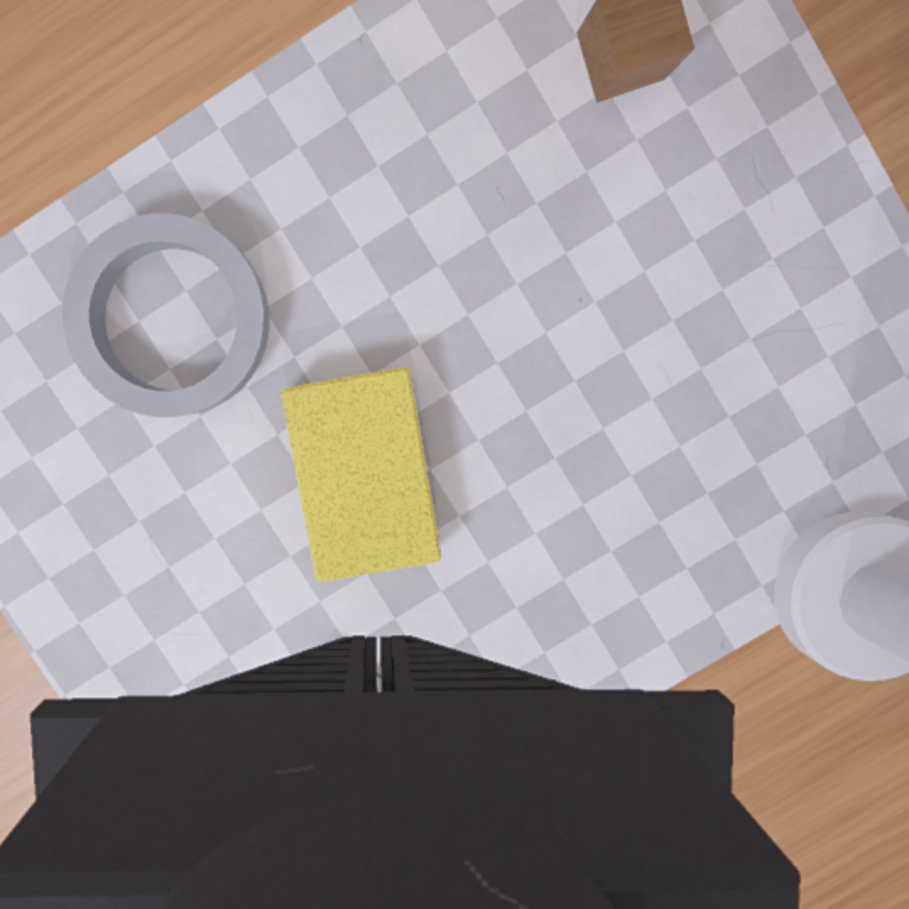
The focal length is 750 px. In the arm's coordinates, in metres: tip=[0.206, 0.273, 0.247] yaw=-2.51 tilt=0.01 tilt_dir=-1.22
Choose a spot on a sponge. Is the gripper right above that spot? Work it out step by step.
Sponge: pixel (362, 473)
Going straight down, the gripper lands at: (374, 491)
Error right in the picture ≈ -0.006 m
Error up in the picture ≈ 0.009 m
Picture right, in the arm's axes = (cos(yaw), sin(yaw)) = (cos(-2.51), sin(-2.51)) = (-0.807, -0.590)
Picture up, in the arm's axes = (-sin(yaw), cos(yaw)) = (0.590, -0.807)
Move = error right × picture right + error up × picture up = -0.006 × (-0.807, -0.590) + 0.009 × (0.590, -0.807) = (0.010, -0.004) m
Goal = tip + move = (0.206, 0.273) + (0.010, -0.004) = (0.216, 0.269) m
Length of the move = √(0.010² + (-0.004)²) = 0.011 m
Lined up (within 0.02 m)? 0.011 < 0.02, so yes
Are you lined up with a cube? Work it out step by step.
Cube: pixel (632, 43)
Going straight down, the gripper lands at: (374, 491)
Error right in the picture ≈ 0.127 m
Error up in the picture ≈ 0.213 m
Picture right, in the arm's axes = (cos(yaw), sin(yaw)) = (cos(-2.51), sin(-2.51)) = (-0.807, -0.590)
Picture up, in the arm's axes = (-sin(yaw), cos(yaw)) = (0.590, -0.807)
Move = error right × picture right + error up × picture up = 0.127 × (-0.807, -0.590) + 0.213 × (0.590, -0.807) = (0.023, -0.247) m
Goal = tip + move = (0.206, 0.273) + (0.023, -0.247) = (0.229, 0.026) m
Length of the move = √(0.023² + (-0.247)²) = 0.248 m
Lined up (within 0.02 m)? 0.248 ≥ 0.02, so no
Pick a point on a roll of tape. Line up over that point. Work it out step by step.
Roll of tape: pixel (103, 277)
Going straight down, the gripper lands at: (374, 491)
Error right in the picture ≈ -0.137 m
Error up in the picture ≈ 0.113 m
Picture right, in the arm's axes = (cos(yaw), sin(yaw)) = (cos(-2.51), sin(-2.51)) = (-0.807, -0.590)
Picture up, in the arm's axes = (-sin(yaw), cos(yaw)) = (0.590, -0.807)
Move = error right × picture right + error up × picture up = -0.137 × (-0.807, -0.590) + 0.113 × (0.590, -0.807) = (0.177, -0.010) m
Goal = tip + move = (0.206, 0.273) + (0.177, -0.010) = (0.383, 0.263) m
Length of the move = √(0.177² + (-0.010)²) = 0.177 m
Already lined up (within 0.02 m)? 0.177 ≥ 0.02, so no
